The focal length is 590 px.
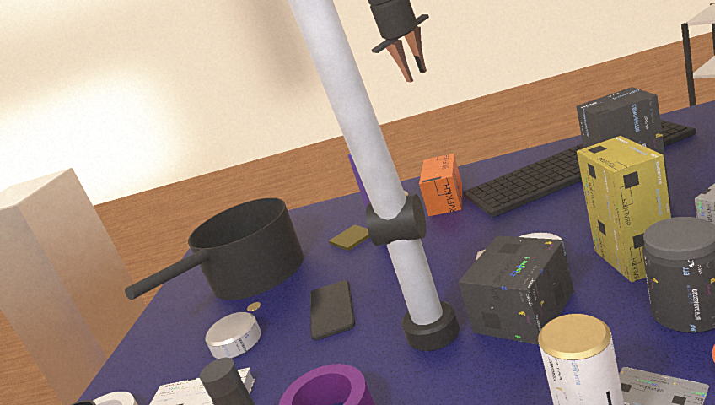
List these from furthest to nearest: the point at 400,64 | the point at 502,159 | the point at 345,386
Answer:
the point at 502,159
the point at 400,64
the point at 345,386

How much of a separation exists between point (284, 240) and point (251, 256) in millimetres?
73

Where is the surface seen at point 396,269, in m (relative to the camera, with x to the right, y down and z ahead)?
(0.051, 0.088, 0.773)

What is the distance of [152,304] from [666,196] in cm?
95.8

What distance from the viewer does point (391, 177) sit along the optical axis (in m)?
0.707

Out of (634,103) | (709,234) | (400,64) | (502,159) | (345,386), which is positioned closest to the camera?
(709,234)

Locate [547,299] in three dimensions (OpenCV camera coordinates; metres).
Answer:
(0.241, 0.123, 0.750)

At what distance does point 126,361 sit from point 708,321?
888 mm

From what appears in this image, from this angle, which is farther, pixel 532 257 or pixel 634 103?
pixel 634 103

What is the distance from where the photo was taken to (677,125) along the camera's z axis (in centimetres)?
115.3

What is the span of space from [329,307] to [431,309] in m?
0.230

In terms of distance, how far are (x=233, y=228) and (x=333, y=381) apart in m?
0.579

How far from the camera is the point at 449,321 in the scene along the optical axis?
789mm

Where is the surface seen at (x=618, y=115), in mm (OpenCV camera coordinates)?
(386, -129, 874)

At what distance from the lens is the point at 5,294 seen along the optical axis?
1.969 metres

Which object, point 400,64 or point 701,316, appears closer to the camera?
point 701,316

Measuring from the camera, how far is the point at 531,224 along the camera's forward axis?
3.336 ft

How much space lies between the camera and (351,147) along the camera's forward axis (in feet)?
2.250

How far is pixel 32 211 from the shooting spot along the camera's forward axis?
1875 millimetres

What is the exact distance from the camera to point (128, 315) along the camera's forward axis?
2.212 m

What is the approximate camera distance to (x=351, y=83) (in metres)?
0.641

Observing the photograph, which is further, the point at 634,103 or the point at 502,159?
the point at 502,159

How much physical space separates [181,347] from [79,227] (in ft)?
4.139
